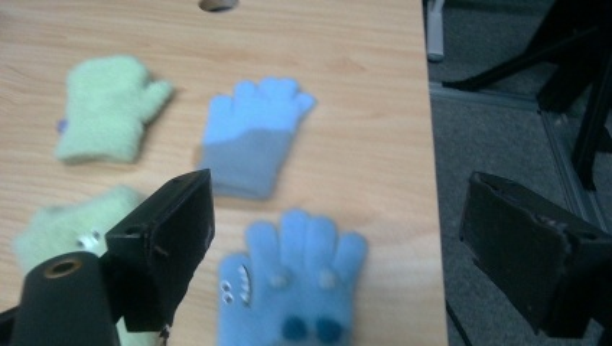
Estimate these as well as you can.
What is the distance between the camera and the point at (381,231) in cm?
21

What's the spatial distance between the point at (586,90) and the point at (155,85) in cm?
151

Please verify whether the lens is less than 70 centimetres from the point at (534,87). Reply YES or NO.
NO

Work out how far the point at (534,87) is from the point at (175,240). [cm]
156

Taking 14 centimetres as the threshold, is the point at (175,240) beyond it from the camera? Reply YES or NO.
NO

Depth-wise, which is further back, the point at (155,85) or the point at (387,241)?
point at (155,85)

